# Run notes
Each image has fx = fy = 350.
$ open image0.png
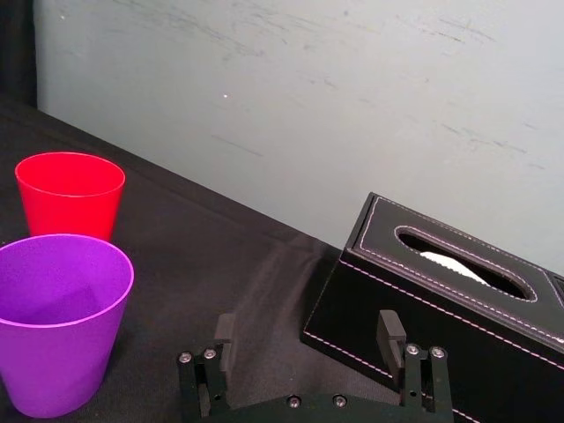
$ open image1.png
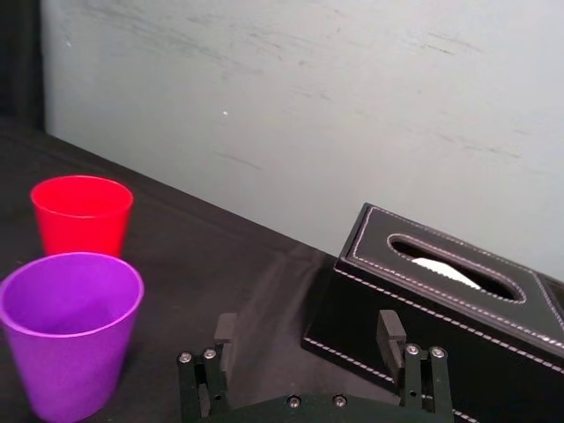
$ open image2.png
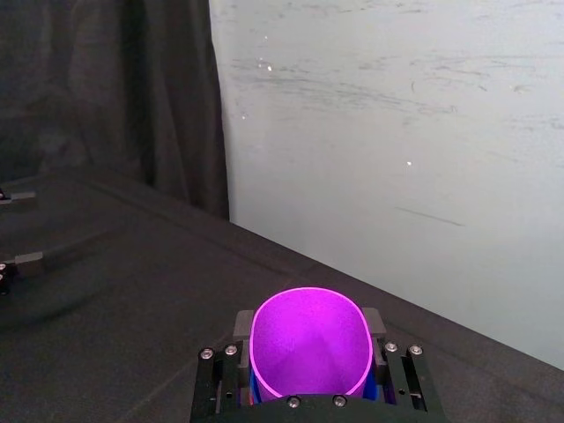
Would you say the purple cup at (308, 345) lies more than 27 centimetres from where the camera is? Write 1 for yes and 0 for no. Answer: 0
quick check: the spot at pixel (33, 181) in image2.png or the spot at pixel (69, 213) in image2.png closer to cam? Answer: The spot at pixel (69, 213) in image2.png.
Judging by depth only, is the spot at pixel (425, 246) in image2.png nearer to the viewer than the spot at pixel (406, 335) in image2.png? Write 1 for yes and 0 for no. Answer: 0
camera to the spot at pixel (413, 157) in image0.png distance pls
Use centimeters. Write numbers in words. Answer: Sixty-three centimetres.
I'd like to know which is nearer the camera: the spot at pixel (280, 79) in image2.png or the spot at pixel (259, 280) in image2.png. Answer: The spot at pixel (259, 280) in image2.png.
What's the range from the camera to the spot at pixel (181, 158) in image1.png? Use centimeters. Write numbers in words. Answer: Seventy-nine centimetres.
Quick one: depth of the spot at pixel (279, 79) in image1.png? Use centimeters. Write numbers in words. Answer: Sixty-six centimetres.
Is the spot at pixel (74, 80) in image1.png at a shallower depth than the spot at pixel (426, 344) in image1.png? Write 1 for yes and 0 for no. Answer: 0
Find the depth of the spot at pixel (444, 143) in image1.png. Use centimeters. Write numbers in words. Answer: Sixty-one centimetres.
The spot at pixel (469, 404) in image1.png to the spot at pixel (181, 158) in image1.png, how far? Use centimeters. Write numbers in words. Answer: Seventy centimetres.
